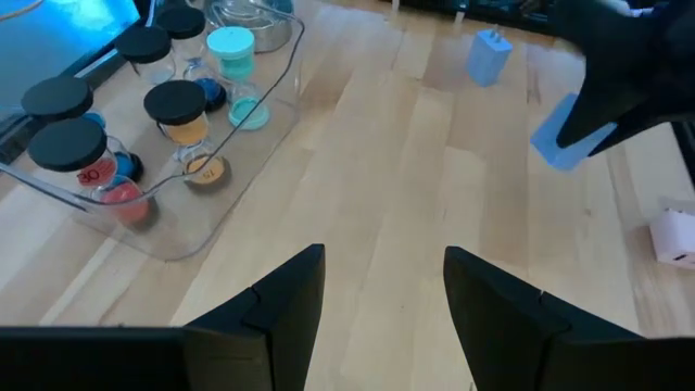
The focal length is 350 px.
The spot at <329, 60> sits 490 mm from the camera.
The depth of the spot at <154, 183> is 353 mm.
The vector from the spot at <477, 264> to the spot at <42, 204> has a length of 405 mm.
